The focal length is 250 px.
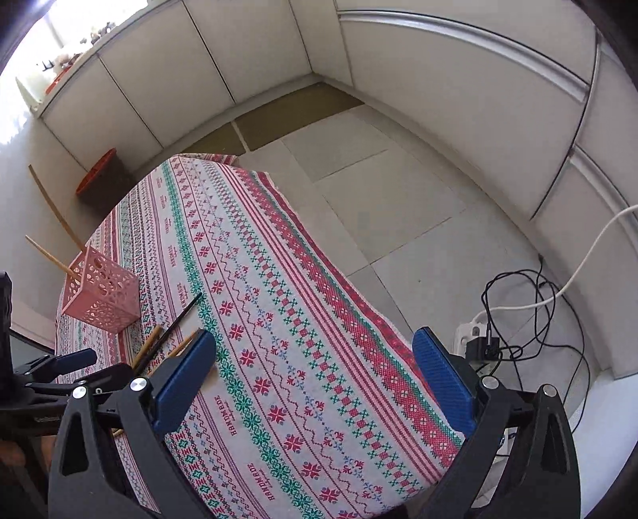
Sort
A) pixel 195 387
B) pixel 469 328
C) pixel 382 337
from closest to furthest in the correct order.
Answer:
pixel 195 387 < pixel 382 337 < pixel 469 328

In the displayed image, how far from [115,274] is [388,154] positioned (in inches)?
28.03

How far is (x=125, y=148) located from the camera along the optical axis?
0.810m

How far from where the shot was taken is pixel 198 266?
27.2 cm

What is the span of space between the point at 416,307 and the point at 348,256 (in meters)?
0.183

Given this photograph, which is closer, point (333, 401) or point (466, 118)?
point (333, 401)

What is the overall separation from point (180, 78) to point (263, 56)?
37.8 cm

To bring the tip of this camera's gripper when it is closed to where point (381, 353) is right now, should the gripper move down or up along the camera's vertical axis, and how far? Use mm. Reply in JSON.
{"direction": "down", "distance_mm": 38}

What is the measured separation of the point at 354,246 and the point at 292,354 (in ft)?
1.229

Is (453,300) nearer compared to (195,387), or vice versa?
(195,387)

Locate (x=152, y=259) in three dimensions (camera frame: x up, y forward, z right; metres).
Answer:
(0.006, 0.305, -0.237)

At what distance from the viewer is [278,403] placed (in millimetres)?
180

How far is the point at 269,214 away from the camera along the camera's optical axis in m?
0.284

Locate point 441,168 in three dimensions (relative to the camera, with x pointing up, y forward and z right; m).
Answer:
(0.267, 0.585, 0.353)

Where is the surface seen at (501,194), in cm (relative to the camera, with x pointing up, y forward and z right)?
(16.0, 43.2, 43.4)

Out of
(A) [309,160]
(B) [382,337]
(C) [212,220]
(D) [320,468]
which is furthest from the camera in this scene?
(A) [309,160]

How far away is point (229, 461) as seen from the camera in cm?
16.1

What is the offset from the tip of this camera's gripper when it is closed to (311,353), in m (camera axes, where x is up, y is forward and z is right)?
(-0.037, 0.065, -0.004)

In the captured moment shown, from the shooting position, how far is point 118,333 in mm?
263

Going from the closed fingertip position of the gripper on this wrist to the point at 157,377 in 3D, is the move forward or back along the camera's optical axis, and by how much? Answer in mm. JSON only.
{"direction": "back", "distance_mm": 62}

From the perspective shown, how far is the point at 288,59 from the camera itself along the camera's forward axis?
843 mm

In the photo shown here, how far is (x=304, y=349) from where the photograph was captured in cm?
19.7

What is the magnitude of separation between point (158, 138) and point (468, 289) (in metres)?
1.313

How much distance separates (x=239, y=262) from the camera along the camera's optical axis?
25.7 cm

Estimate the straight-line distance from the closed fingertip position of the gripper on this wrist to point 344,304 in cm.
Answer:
9.3

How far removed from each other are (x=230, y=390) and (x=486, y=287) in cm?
43.2

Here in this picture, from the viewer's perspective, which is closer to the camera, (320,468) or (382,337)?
(320,468)
